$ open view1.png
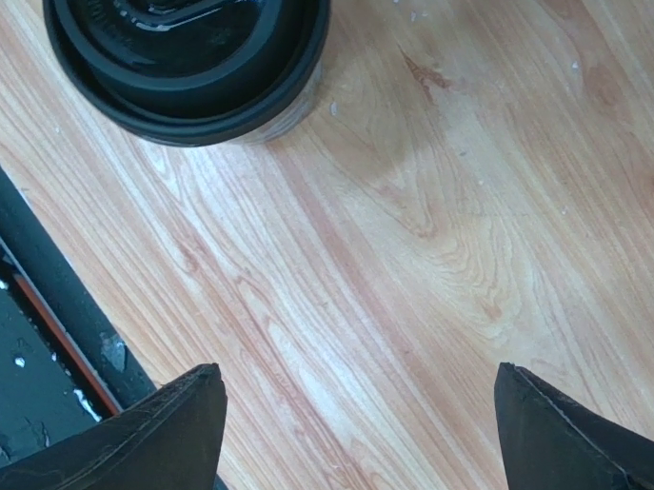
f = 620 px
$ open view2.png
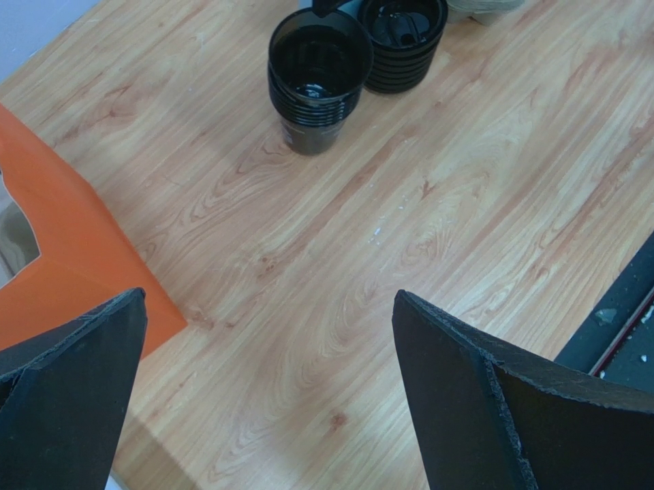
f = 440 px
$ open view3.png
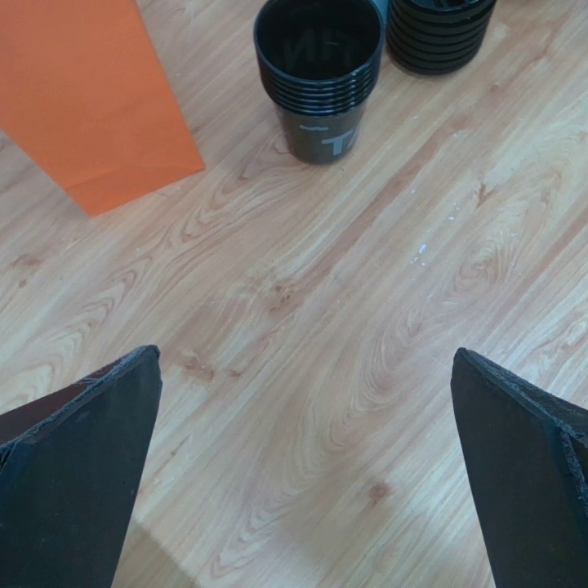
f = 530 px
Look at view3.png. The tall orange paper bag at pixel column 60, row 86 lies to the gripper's left.
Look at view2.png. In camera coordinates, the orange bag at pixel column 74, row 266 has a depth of 232 mm.
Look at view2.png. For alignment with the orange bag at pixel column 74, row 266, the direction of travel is left.
